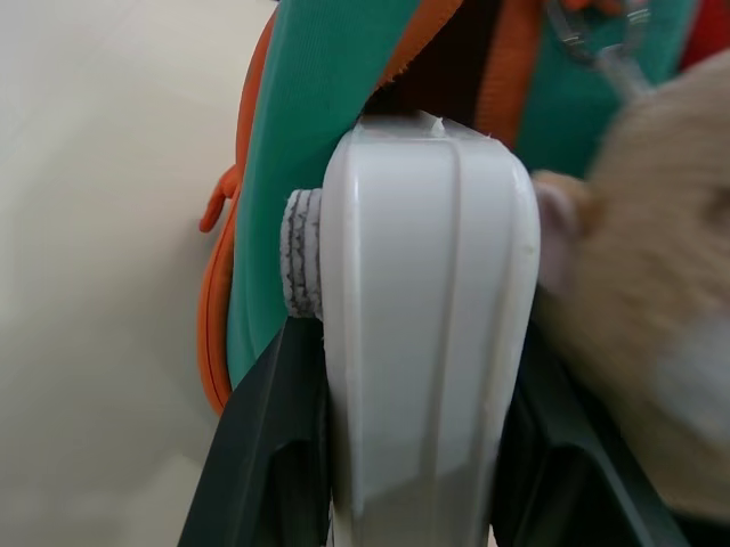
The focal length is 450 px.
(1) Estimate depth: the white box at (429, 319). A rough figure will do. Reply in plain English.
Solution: From the lens, the white box at (429, 319) is about 6 cm away.
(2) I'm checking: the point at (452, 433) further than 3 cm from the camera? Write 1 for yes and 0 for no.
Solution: 1
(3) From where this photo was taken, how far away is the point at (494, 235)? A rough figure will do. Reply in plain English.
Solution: In camera coordinates, the point at (494, 235) has a depth of 6 cm.
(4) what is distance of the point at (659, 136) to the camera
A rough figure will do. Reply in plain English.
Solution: The point at (659, 136) sits 7 cm from the camera.
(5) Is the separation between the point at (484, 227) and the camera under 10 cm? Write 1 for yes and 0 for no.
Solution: 1
